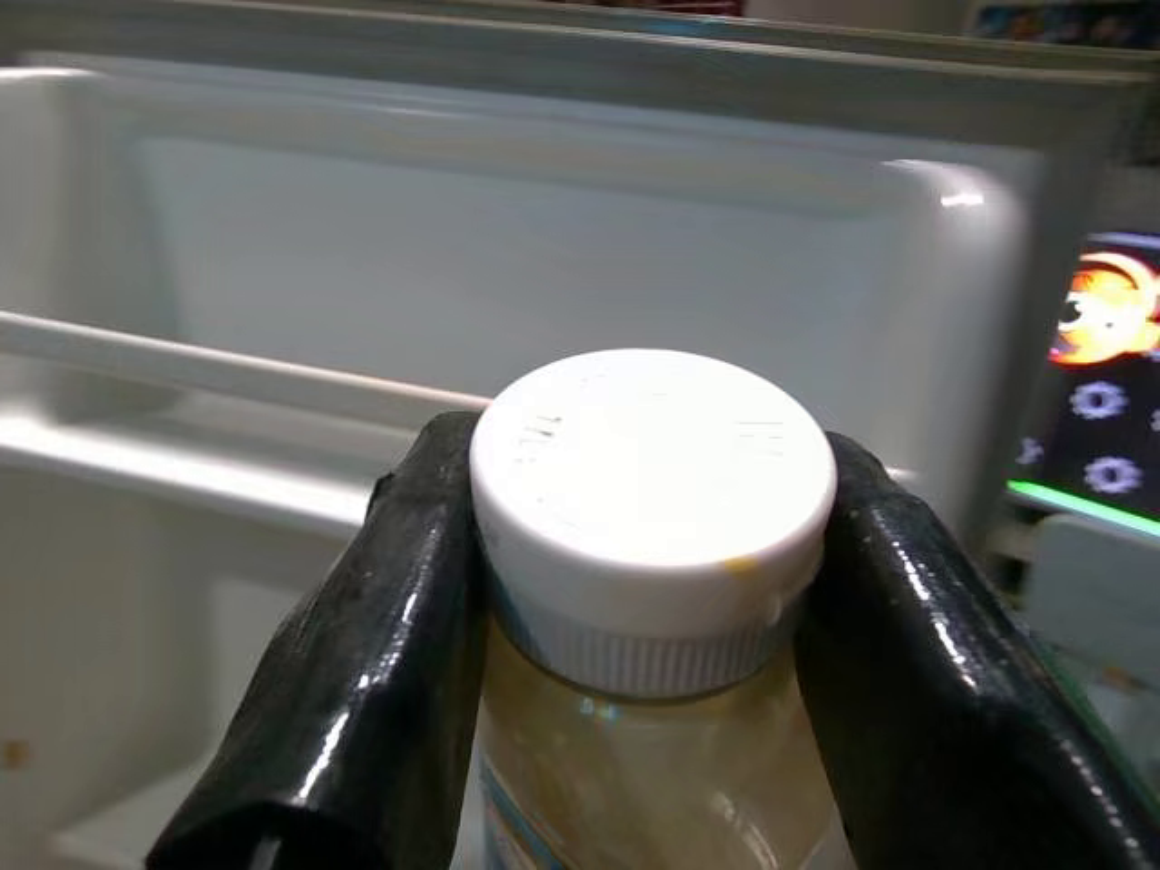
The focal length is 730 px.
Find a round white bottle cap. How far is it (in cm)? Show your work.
Location: (655, 484)
Edge pixels: (479, 523), (823, 523)
Size in pixels = 823 − 479 = 344 px
Physical size ≈ 3.2 cm
Distance from the camera = focal length × physical size ÷ size in pixels = 730 × 3.2 ÷ 344 = 6.8 cm
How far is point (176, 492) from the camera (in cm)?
26.6
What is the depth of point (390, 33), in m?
0.260
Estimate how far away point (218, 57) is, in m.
0.281
